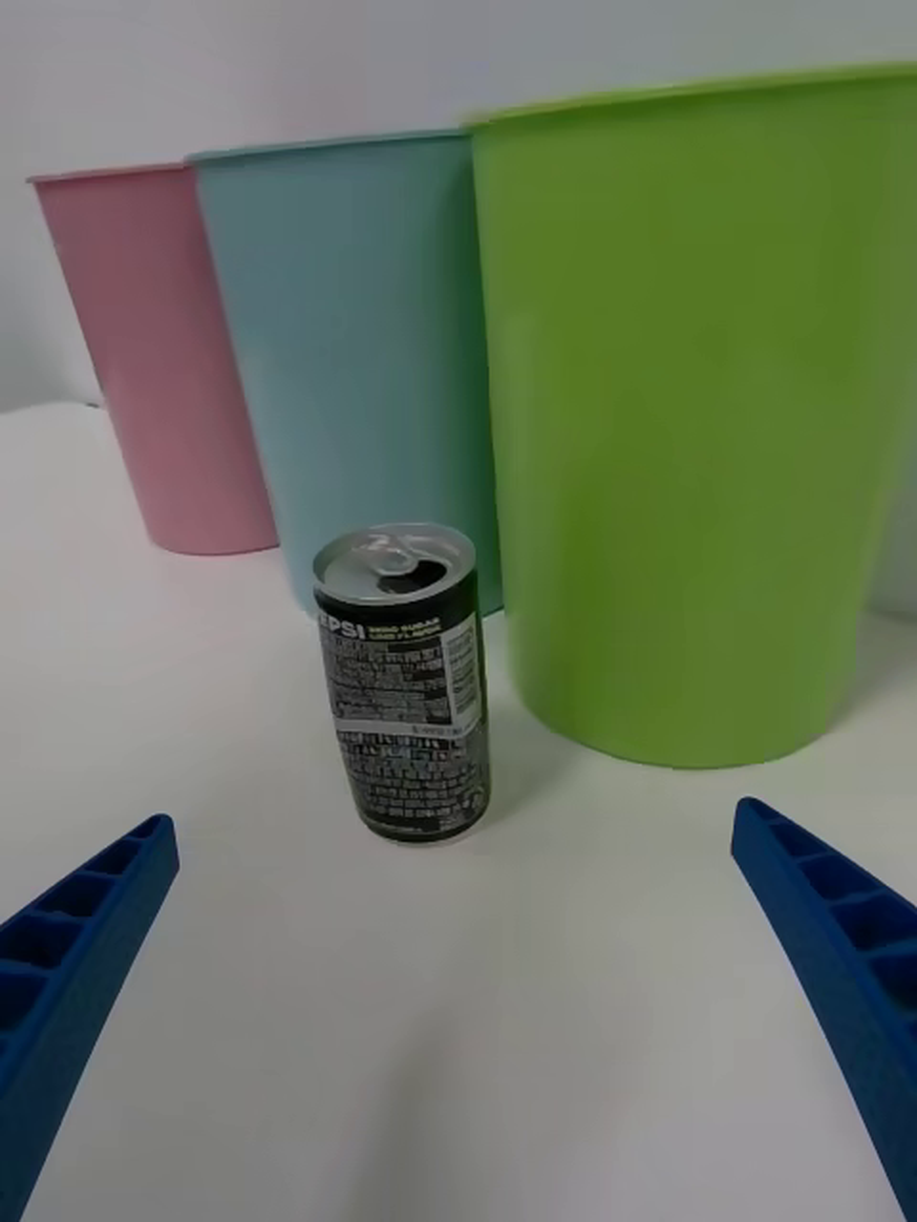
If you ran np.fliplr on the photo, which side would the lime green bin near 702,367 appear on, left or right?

left

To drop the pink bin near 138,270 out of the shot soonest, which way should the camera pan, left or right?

right

